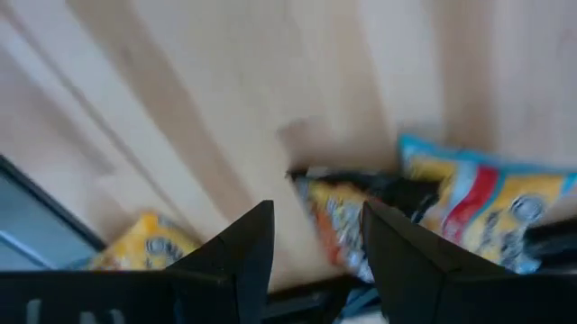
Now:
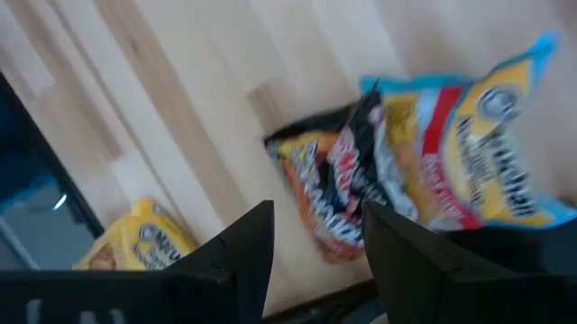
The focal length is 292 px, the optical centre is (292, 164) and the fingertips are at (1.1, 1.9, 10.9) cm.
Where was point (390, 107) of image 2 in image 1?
[427, 168]
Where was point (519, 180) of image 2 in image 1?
[513, 257]
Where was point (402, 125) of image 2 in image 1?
[435, 190]
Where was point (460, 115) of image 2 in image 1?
[493, 207]
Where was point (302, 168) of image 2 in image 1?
[338, 222]
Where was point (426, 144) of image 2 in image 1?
[454, 212]
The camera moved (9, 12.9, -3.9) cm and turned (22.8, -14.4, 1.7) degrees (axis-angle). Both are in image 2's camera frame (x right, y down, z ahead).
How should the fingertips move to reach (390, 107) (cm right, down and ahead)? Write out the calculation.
Match in image 1: (427, 168)
Lens distortion: small
Corrected for the turn = (427, 168) rotated by (-22.8, 14.4, -1.7) degrees = (553, 298)
Shift in y = 298 - 107 = 191 px
Pixels from centre = 298 - 164 = 134 px
Depth = (focal length × move down - pixels from centre × move ahead) / shift = (292 × 12.9 - 134 × (-3.9)) / 191 = (3766.8 - (-522.6)) / 191 = 4289.4 / 191 = 22.5 cm
Right of the camera = (x - centre x) × depth / focal length = (390 - 292) × 22.5 / 292 = 7.6 cm
Down from the camera = (y - centre y) × depth / focal length = (107 - 164) × 22.5 / 292 = -4.4 cm
From the fingertips = (right, down, depth) - fingertips = (7.6, -4.4, 22.5) - (1.1, 1.9, 10.9) = (6.5, -6.3, 11.6) cm
Between the fingers? no
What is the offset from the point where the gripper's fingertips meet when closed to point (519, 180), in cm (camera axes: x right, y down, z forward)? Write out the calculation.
Match in image 1: (513, 257)
Lens distortion: small
Corrected for the turn = (513, 257) rotated by (-22.8, 14.4, -1.7) degrees = (775, 469)
Shift in y = 469 - 180 = 289 px
Pixels from centre = 469 - 164 = 305 px
Depth = (focal length × move down - pixels from centre × move ahead) / shift = (292 × 12.9 - 305 × (-3.9)) / 289 = (3766.8 - (-1189.5)) / 289 = 4956.3 / 289 = 17.1 cm
Right of the camera ≈ 13.5 cm
Down from the camera ≈ 1.0 cm
From the fingertips = (right, down, depth) - fingertips = (13.5, 1.0, 17.1) - (1.1, 1.9, 10.9) = (12.4, -0.9, 6.2) cm
Between the fingers? no
